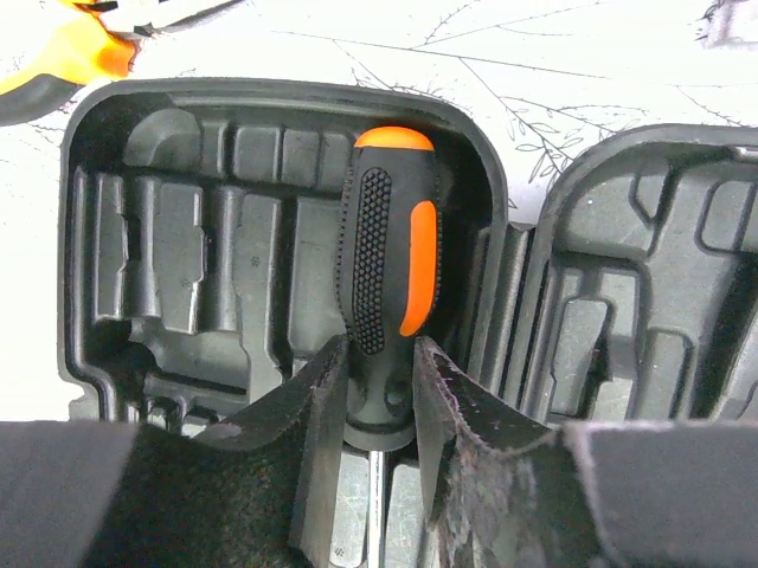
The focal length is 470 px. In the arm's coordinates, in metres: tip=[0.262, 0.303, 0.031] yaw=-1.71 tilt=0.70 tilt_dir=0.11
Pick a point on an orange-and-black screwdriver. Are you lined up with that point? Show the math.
Orange-and-black screwdriver: at (387, 259)
Going straight down, the gripper lands at: (381, 347)
Error right in the image ≈ 0.006 m
Error up in the image ≈ 0.031 m
Image right, in the arm's axes = (cos(yaw), sin(yaw)) = (cos(-1.71), sin(-1.71)) = (-0.139, -0.990)
Image up, in the arm's axes = (-sin(yaw), cos(yaw)) = (0.990, -0.139)
Move = error right × image right + error up × image up = 0.006 × (-0.139, -0.990) + 0.031 × (0.990, -0.139) = (0.030, -0.010) m
Goal = tip + move = (0.262, 0.303) + (0.030, -0.010) = (0.292, 0.293) m
Distance to move = √(0.030² + (-0.010)²) = 0.032 m
Lined up (within 0.02 m)? 0.032 ≥ 0.02, so no
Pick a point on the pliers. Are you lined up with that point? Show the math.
Pliers: at (96, 46)
Going straight down, the gripper lands at: (381, 347)
Error right in the image ≈ -0.097 m
Error up in the image ≈ 0.097 m
Image right, in the arm's axes = (cos(yaw), sin(yaw)) = (cos(-1.71), sin(-1.71)) = (-0.139, -0.990)
Image up, in the arm's axes = (-sin(yaw), cos(yaw)) = (0.990, -0.139)
Move = error right × image right + error up × image up = -0.097 × (-0.139, -0.990) + 0.097 × (0.990, -0.139) = (0.110, 0.083) m
Goal = tip + move = (0.262, 0.303) + (0.110, 0.083) = (0.372, 0.386) m
Distance to move = √(0.110² + 0.083²) = 0.138 m
Lined up (within 0.02 m)? 0.138 ≥ 0.02, so no
